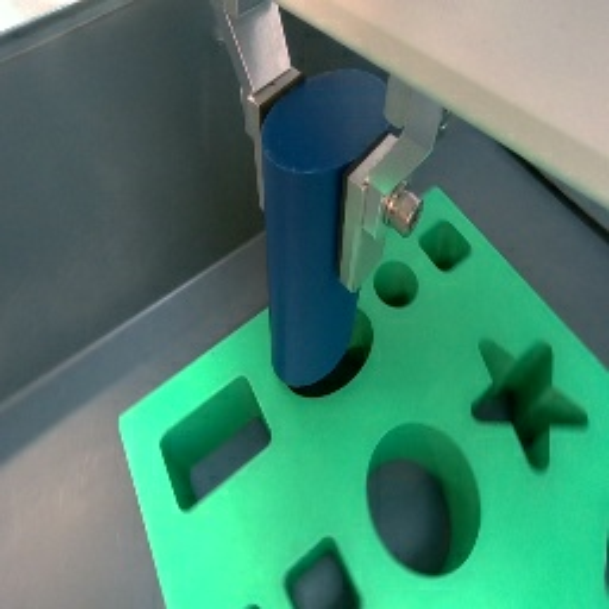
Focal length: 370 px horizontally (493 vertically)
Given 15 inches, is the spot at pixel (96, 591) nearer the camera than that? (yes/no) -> Yes
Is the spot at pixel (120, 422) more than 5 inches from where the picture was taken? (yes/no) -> Yes
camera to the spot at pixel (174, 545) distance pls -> 6.8 inches
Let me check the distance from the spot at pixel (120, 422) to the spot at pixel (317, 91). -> 6.4 inches
